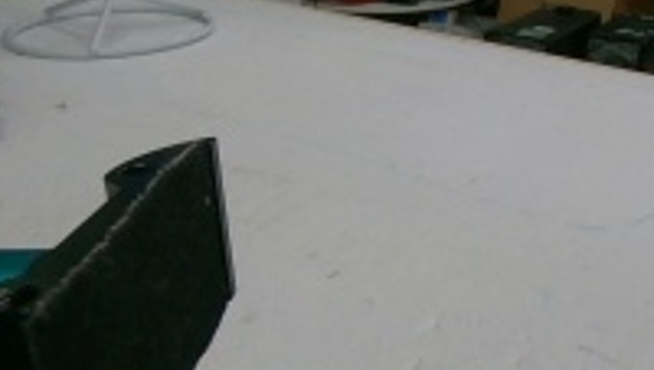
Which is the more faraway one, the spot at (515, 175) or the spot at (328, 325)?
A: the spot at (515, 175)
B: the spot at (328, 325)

A

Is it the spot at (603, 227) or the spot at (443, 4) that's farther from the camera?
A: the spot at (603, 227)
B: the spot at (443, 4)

B

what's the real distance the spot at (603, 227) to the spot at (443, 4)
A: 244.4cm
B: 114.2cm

A

